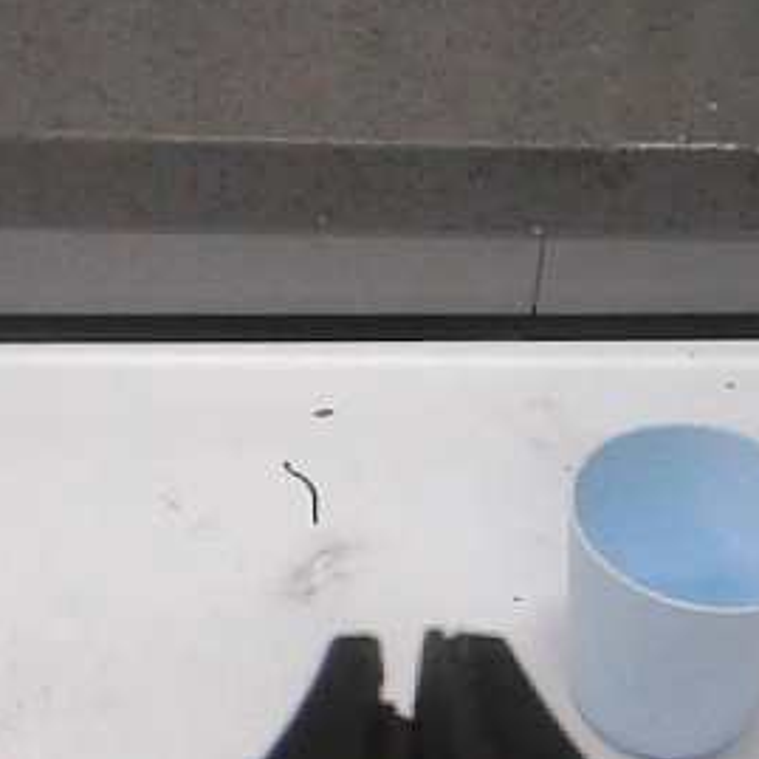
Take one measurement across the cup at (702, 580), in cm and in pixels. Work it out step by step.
Actual size ≈ 10.0 cm
Endpoints: (702, 424), (702, 754)
Size in pixels = 754 - 424 = 330 px
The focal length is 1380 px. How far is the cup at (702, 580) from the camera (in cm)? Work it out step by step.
Depth = focal length · actual size / size in pixels = 1380 · 10.0 / 330 = 41.8 cm
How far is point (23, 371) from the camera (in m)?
0.552
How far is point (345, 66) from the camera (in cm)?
55.7
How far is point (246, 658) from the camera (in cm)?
44.8
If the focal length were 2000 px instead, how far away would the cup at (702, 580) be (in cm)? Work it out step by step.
Depth = focal length · actual size / size in pixels = 2000 · 10.0 / 330 = 60.6 cm
